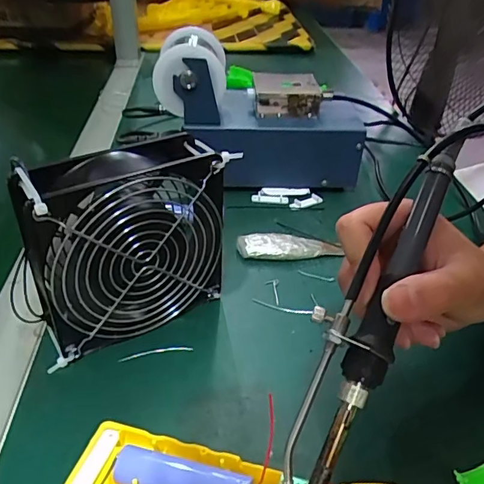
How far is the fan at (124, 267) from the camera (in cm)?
30.5
